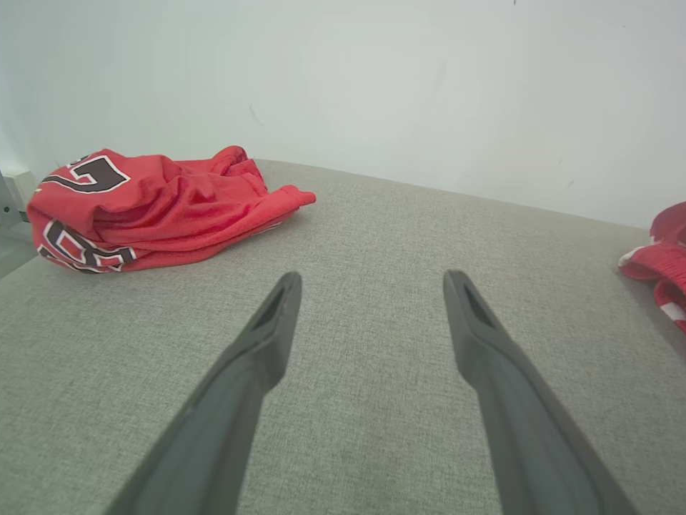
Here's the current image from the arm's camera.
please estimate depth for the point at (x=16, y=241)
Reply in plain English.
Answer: The point at (x=16, y=241) appears at a camera distance of 84.0 cm.
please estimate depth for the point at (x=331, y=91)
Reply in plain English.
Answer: The point at (x=331, y=91) appears at a camera distance of 60.3 cm.
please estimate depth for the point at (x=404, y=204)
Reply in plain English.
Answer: The point at (x=404, y=204) appears at a camera distance of 39.7 cm.
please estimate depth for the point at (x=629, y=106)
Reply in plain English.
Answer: The point at (x=629, y=106) appears at a camera distance of 50.6 cm.
